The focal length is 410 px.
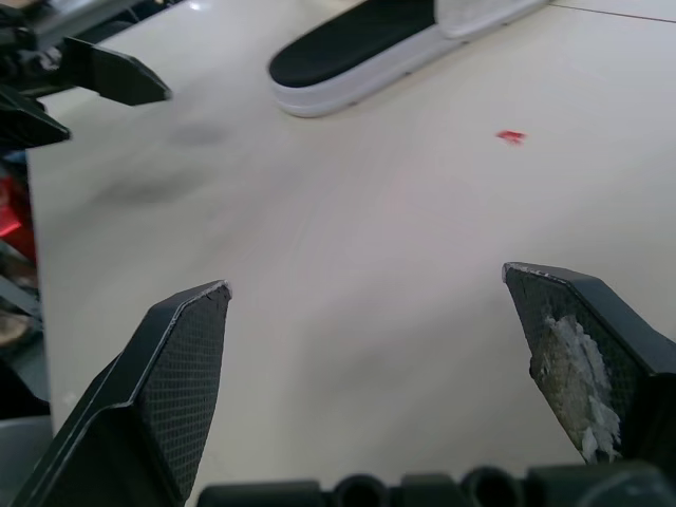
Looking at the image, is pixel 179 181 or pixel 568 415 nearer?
pixel 568 415

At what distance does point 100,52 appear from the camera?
222 mm

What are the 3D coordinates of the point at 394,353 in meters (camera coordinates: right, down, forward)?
(0.018, 0.032, 0.140)

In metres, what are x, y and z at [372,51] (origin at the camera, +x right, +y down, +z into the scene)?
(0.020, -0.132, 0.261)

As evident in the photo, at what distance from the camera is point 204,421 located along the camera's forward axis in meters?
0.08

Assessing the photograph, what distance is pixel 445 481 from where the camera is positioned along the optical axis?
0.190 ft

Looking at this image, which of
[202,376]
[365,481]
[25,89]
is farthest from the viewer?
[25,89]

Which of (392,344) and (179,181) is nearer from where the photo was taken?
(392,344)

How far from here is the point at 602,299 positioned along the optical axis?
0.07 m

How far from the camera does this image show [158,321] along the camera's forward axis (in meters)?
0.07

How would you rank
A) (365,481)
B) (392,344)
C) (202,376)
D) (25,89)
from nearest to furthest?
(365,481) → (202,376) → (392,344) → (25,89)

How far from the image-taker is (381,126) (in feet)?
0.81

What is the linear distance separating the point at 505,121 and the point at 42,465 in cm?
23.3

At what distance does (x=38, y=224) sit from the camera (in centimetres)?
29.6

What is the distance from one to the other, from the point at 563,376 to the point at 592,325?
1.4cm

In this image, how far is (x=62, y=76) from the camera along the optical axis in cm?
22.3

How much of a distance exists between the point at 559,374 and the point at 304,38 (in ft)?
0.98

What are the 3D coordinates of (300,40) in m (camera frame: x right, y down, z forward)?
(-0.030, -0.160, 0.302)

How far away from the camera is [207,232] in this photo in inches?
9.01

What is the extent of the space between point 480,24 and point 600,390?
25.0 cm

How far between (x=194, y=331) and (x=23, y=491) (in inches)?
1.34

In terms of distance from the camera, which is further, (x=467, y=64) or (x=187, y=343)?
(x=467, y=64)

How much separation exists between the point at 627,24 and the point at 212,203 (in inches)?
10.83
